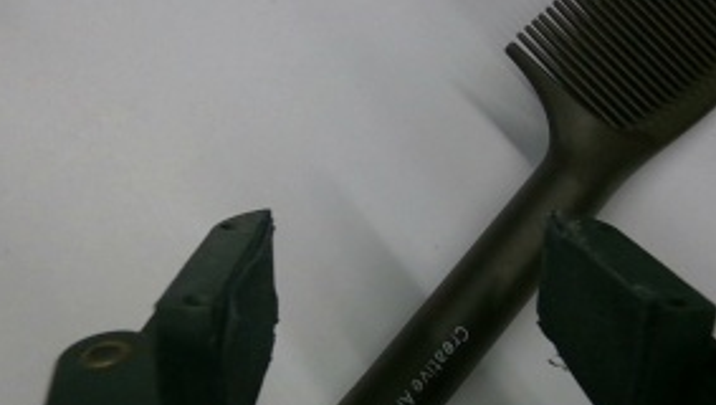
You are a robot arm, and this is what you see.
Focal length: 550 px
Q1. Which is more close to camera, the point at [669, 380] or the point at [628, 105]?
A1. The point at [669, 380]

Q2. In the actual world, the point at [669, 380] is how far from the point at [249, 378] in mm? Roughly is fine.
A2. 56 millimetres

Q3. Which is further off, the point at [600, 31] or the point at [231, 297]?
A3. The point at [600, 31]

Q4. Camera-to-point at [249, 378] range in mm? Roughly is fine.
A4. 79 millimetres

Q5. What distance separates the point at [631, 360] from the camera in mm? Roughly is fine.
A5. 70 millimetres

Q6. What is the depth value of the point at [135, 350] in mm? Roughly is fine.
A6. 65 millimetres

